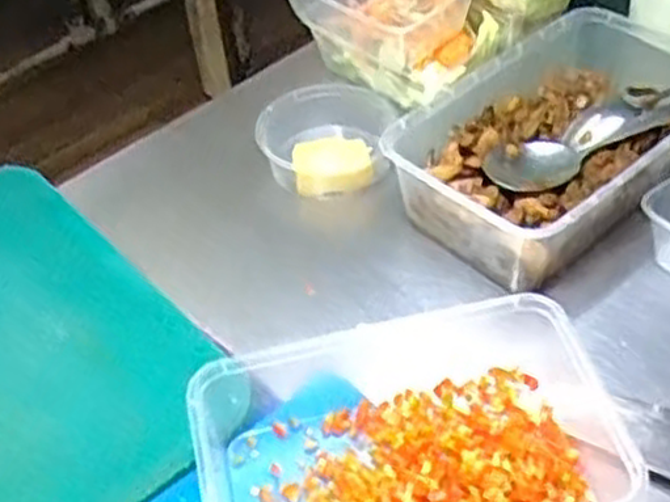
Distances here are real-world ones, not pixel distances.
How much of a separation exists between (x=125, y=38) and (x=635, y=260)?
1622 mm

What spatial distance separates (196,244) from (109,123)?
1.57m

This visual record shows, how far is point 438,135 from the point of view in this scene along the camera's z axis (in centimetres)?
74.3

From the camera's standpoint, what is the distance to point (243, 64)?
7.180ft

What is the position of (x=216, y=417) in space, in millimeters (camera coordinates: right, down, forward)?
(-72, 101, 579)

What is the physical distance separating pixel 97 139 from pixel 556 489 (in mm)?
1910

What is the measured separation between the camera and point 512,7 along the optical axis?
841 millimetres

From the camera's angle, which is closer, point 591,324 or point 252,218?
point 591,324

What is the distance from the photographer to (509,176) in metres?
0.68

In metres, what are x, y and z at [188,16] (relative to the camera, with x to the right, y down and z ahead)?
(-0.320, -0.512, 2.086)

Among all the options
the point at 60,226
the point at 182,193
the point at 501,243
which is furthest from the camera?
the point at 182,193

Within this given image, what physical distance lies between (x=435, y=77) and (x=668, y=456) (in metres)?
0.38

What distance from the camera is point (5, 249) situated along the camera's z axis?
2.328ft

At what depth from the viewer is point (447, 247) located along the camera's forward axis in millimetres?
715

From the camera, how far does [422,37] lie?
2.633ft

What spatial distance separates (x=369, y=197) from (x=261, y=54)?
1502 millimetres

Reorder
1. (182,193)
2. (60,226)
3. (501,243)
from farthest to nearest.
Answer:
(182,193)
(60,226)
(501,243)

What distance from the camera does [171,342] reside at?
2.073 ft

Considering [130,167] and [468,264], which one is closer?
[468,264]

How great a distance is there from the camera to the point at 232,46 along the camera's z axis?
2166 mm

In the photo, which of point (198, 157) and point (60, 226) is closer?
point (60, 226)

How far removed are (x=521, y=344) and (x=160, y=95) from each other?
5.786 ft

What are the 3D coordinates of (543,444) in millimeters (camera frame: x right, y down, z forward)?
(122, 114, 558)
